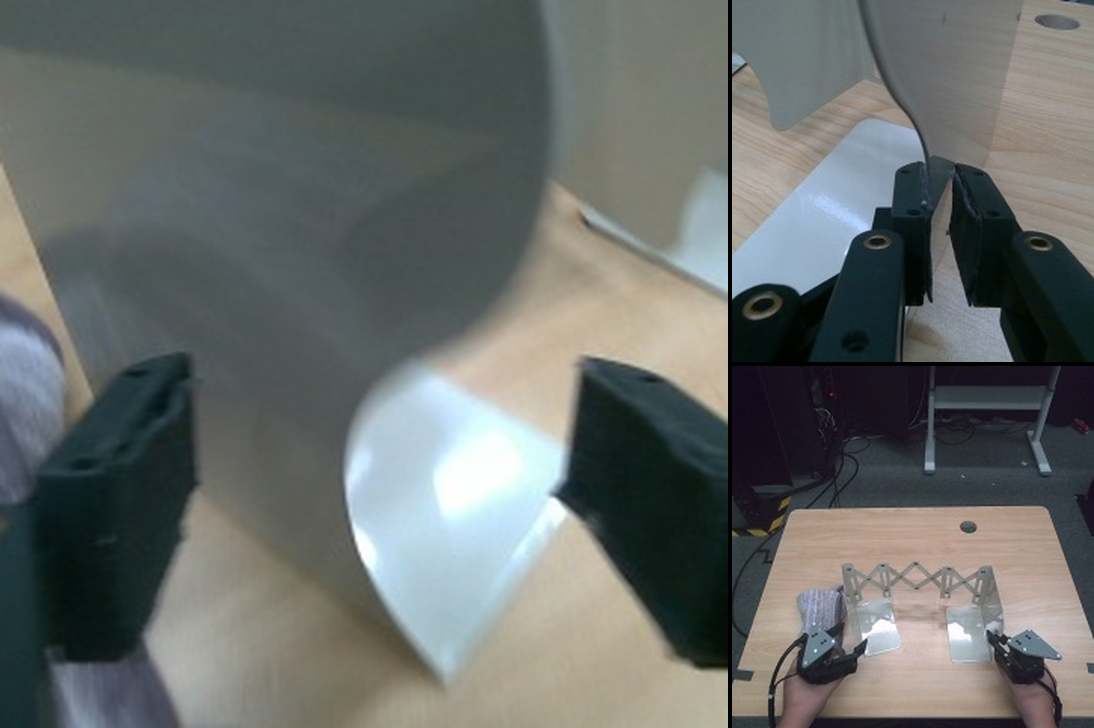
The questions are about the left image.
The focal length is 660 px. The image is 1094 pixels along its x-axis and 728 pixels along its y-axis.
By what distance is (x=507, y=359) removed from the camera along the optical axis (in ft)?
0.791

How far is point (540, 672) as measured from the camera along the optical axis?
16.3 cm

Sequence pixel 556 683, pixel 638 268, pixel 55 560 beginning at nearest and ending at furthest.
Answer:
pixel 55 560
pixel 556 683
pixel 638 268

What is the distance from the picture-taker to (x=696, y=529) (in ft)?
0.242

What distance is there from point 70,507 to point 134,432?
0.013 meters

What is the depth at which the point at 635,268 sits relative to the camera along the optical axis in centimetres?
28.3

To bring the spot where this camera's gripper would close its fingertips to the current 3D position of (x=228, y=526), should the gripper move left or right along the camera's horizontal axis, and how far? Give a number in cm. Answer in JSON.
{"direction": "left", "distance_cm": 4.1}

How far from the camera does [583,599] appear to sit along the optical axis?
17.8cm

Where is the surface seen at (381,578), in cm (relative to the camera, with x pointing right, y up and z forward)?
(0.4, -5.8, 17.8)

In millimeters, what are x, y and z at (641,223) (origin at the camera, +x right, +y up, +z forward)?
(126, 64, 308)

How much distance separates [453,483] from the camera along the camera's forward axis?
0.201 meters

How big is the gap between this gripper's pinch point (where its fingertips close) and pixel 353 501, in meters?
0.088

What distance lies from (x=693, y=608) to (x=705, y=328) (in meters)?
0.209

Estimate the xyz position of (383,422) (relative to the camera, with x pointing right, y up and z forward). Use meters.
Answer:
(0.006, -0.019, 0.217)

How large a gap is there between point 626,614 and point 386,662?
0.064 meters

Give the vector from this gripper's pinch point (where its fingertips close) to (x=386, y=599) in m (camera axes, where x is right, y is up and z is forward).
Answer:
(0.004, -0.054, 0.060)

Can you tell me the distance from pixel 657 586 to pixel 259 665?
111 millimetres

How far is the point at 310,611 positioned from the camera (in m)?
0.171

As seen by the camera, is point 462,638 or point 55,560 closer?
point 55,560

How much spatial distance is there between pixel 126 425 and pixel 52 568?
18mm

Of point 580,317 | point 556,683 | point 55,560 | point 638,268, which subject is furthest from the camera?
point 638,268

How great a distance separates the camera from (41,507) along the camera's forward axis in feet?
0.218

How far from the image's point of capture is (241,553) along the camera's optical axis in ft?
0.594

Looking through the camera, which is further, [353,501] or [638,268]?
[638,268]

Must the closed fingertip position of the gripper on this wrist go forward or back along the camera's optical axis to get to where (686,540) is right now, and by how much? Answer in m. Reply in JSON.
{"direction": "back", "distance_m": 0.039}

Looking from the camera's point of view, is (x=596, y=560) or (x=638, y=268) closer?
(x=596, y=560)
